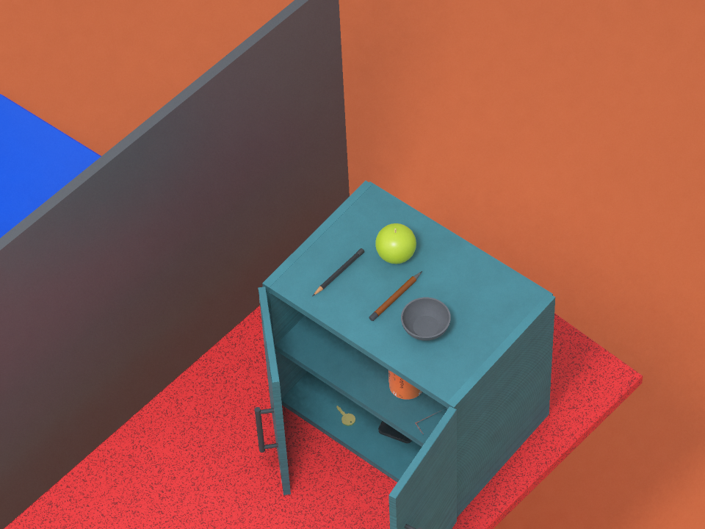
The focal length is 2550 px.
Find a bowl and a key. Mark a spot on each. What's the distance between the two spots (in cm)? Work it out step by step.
Bowl: at (425, 318), depth: about 460.3 cm
Key: at (346, 418), depth: about 492.6 cm
Offset in the image plane: about 24.5 cm
Depth offset = 492.6 - 460.3 = 32.3 cm
Total distance = sqrt(offset in the image plane^2 + depth offset^2) = sqrt(24.5^2 + 32.3^2) = 40.5 cm
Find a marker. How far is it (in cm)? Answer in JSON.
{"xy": [393, 297], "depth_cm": 462.4}
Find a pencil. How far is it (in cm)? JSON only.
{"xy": [339, 270], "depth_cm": 466.5}
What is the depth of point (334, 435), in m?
4.91
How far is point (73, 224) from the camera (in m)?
4.66
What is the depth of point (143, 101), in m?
6.33
